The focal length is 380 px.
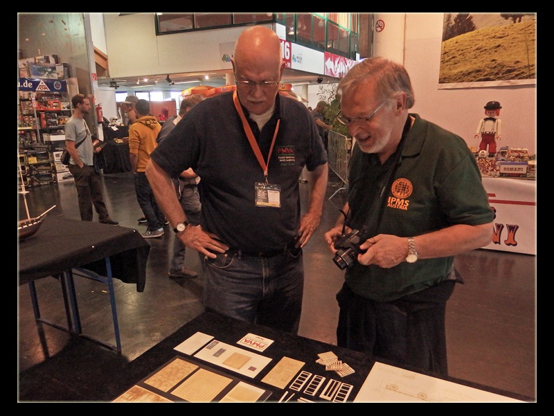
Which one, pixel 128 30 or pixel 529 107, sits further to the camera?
pixel 128 30

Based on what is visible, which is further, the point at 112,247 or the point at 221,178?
the point at 112,247

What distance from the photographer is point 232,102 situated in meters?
1.53

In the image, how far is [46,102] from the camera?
31.8 feet

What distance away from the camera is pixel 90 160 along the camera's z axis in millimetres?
5129

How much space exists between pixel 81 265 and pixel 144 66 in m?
12.2

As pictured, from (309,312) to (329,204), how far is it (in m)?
3.53

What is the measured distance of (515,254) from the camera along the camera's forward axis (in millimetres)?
4117

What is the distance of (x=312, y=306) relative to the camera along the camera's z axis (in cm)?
308

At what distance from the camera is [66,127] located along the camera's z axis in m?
4.92

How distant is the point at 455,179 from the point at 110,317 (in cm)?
270

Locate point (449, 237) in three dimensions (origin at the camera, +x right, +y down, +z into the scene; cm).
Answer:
(51, 9, 114)

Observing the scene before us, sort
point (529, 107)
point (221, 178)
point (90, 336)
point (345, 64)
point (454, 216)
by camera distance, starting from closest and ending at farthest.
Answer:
point (454, 216) < point (221, 178) < point (90, 336) < point (529, 107) < point (345, 64)

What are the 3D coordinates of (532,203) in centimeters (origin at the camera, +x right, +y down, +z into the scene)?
(265, -5, 396)

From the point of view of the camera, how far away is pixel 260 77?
1.37 metres

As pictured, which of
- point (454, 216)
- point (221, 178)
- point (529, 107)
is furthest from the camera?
point (529, 107)

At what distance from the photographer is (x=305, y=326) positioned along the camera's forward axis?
279cm

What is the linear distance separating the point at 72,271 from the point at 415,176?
2515 mm

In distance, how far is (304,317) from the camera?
2.90m

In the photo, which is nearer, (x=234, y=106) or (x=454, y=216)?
(x=454, y=216)

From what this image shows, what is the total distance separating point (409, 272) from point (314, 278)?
240 cm

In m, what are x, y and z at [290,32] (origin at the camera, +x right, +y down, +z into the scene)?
(0.40, -5.16, 11.27)

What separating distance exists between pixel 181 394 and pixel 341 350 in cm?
45
